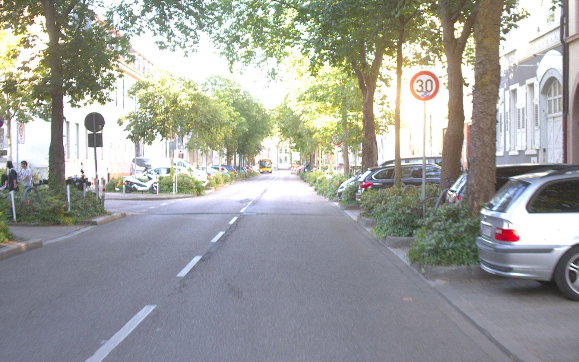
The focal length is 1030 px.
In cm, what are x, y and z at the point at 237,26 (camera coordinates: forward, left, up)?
(3483, 170, 505)

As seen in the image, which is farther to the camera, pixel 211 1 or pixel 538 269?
pixel 211 1

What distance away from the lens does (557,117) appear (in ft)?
112

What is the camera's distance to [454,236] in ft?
45.8

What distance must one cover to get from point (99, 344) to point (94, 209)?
19342mm

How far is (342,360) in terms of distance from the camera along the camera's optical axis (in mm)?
8445

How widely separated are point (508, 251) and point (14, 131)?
4068cm

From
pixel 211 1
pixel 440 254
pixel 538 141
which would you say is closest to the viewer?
pixel 440 254

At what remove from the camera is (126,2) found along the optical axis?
101 ft

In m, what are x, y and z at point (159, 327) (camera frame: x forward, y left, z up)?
(9.89, 1.23, -1.43)

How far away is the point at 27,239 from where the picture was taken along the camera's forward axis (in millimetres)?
20413

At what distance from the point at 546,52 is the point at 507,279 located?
81.6 ft

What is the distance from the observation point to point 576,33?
102 ft

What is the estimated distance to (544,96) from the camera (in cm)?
3472

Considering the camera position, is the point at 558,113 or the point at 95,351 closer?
the point at 95,351

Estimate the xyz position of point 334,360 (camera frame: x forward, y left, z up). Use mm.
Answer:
(8401, -380, -1475)

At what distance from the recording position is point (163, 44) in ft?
96.5

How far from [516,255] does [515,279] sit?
29 centimetres

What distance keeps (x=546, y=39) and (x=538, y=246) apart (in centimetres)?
2486

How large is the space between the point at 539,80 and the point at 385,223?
16561mm

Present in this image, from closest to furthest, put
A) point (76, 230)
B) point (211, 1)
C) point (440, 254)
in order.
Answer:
1. point (440, 254)
2. point (76, 230)
3. point (211, 1)

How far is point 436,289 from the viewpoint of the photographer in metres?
13.4
